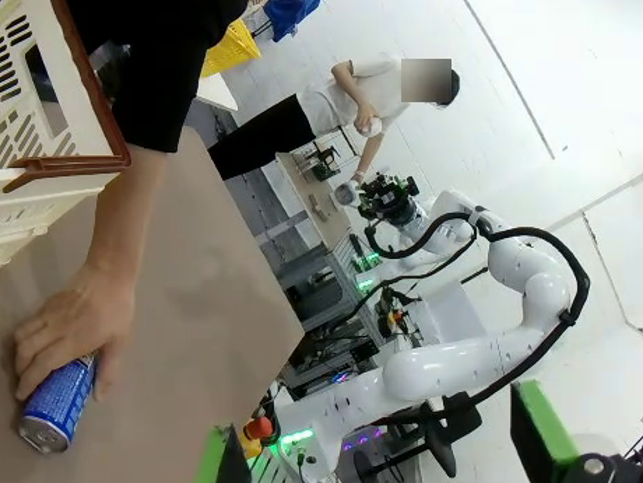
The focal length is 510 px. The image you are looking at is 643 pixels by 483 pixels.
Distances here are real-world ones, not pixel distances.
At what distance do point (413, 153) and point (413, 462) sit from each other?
263.3 centimetres

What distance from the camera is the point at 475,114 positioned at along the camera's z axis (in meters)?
4.20

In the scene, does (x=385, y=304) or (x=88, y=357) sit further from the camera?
(x=385, y=304)

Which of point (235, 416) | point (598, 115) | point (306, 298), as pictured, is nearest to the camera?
point (235, 416)

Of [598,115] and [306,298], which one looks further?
[598,115]

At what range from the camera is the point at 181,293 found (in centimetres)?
89.5

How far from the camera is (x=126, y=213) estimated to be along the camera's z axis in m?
0.51

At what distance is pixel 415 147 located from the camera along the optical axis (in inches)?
171.31

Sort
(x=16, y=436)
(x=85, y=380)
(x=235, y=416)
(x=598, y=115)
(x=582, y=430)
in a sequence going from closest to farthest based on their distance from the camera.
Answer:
(x=16, y=436) → (x=85, y=380) → (x=235, y=416) → (x=582, y=430) → (x=598, y=115)

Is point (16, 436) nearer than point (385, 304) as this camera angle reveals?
Yes

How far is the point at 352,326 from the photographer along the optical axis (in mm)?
2697

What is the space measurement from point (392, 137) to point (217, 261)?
3472 millimetres

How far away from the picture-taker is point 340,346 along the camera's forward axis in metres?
2.70

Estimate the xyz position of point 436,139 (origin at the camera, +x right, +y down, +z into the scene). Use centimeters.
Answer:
(100.4, -89.8, 430.3)

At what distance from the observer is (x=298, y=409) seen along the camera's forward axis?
108.6 centimetres

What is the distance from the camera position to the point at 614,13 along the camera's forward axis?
378.6 cm

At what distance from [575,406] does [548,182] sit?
77.68 inches

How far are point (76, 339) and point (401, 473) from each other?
3639 mm

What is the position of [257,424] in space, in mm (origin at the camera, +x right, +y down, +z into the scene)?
(-119, 335, 885)

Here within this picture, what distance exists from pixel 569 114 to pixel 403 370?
12.840 ft

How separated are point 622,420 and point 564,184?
6.955 feet

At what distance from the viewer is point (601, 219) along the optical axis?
4.16m

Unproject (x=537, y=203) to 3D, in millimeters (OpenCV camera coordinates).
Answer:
(1927, -344, 4247)
